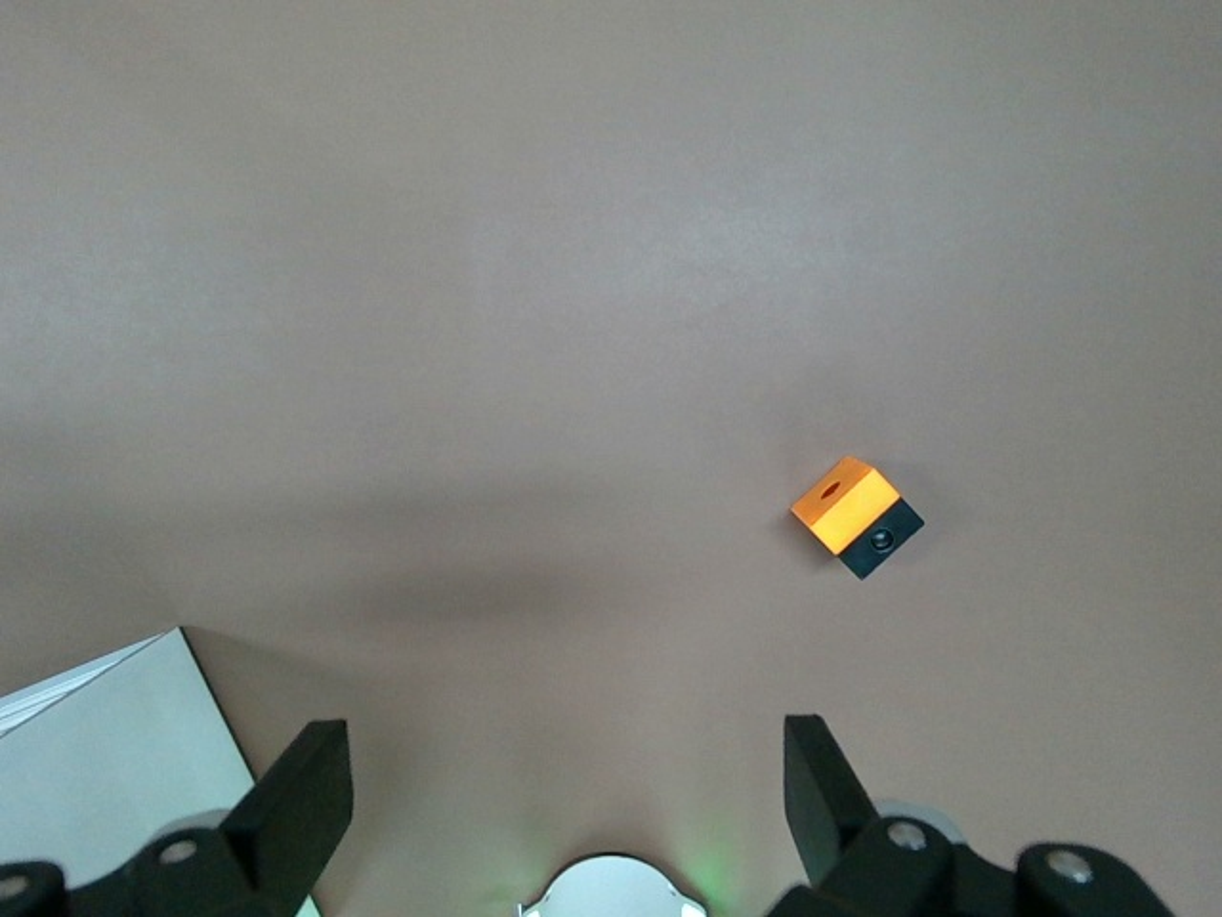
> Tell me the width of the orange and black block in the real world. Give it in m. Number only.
0.084
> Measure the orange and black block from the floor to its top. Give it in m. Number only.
0.075
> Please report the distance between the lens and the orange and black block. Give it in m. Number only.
0.597
